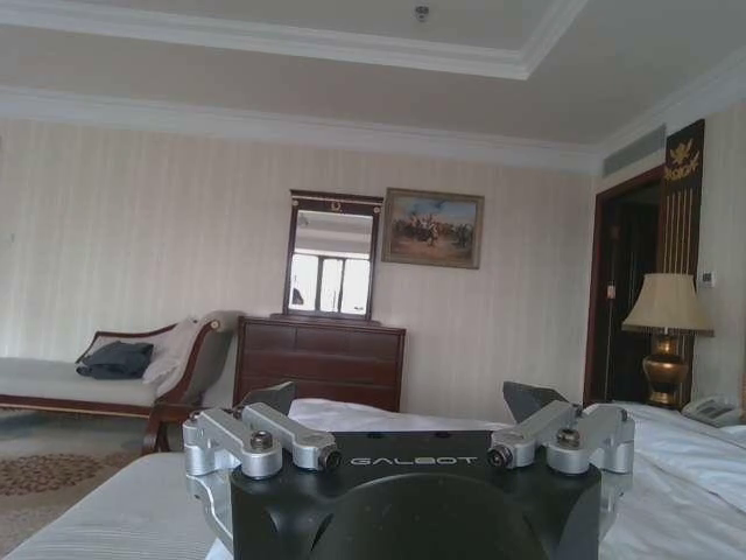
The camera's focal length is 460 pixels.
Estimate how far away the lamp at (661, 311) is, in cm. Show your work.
True size ≈ 57.5 cm
Edges: (648, 275), (685, 378)
Apparent size = √((685 - 648)² + (378 - 275)²) = 109 px
Depth = focal length × true size / apparent size = 460 × 57.5 / 109 = 242.7 cm
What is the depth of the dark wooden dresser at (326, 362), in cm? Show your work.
True size ≈ 113.5 cm
Edges: (237, 359), (401, 366)
Apparent size = √((401 - 237)² + (366 - 359)²) = 164 px
Depth = focal length × true size / apparent size = 460 × 113.5 / 164 = 318.4 cm
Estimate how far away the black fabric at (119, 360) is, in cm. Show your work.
True size ≈ 42.4 cm
Edges: (82, 360), (149, 360)
Apparent size = 149 - 82 = 67 px
Depth = focal length × true size / apparent size = 460 × 42.4 / 67 = 291.1 cm
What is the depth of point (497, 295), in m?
3.767
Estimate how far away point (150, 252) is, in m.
3.626
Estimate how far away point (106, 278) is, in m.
3.597
